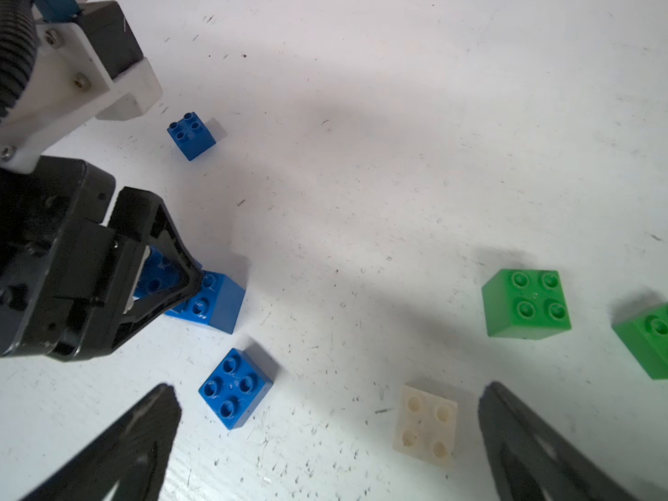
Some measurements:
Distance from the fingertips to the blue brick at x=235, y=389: 12.3 centimeters.
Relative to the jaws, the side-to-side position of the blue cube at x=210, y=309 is 7.8 centimeters left.
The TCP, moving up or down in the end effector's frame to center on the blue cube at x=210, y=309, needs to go 4.8 centimeters down.
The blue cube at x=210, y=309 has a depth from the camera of 19.9 centimeters.
